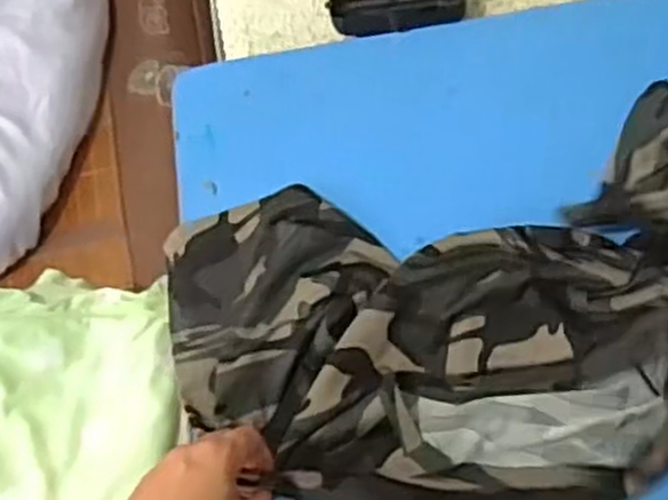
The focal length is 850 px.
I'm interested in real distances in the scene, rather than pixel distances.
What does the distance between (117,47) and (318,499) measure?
0.797 meters

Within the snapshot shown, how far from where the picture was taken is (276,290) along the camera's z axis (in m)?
0.615

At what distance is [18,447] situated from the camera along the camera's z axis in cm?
80.1

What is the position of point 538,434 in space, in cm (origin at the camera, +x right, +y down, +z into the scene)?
(13.4, 12.0, 54.6)

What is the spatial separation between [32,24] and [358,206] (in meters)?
0.619

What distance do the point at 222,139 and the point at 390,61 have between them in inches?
5.87

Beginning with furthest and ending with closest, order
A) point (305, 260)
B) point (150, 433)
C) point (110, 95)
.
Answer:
1. point (110, 95)
2. point (150, 433)
3. point (305, 260)

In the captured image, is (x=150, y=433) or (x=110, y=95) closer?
(x=150, y=433)

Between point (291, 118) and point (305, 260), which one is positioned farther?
point (291, 118)

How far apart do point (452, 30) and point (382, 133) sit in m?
0.106

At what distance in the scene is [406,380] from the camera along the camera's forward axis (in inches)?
21.99

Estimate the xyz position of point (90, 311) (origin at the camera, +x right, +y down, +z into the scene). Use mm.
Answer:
(-217, 56, 827)

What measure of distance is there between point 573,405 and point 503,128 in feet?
0.763

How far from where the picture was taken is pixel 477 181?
2.129ft

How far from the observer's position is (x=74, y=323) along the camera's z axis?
0.824 metres

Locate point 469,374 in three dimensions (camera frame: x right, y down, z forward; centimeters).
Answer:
(9.2, 8.4, 56.8)

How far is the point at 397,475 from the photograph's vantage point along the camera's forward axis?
0.559 meters

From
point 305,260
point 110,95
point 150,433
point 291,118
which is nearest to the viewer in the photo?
point 305,260

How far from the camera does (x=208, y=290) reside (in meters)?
0.623

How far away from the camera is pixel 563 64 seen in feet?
2.200

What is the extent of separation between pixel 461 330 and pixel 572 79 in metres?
0.236

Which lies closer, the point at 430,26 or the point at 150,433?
the point at 430,26

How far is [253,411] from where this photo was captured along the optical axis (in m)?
0.590
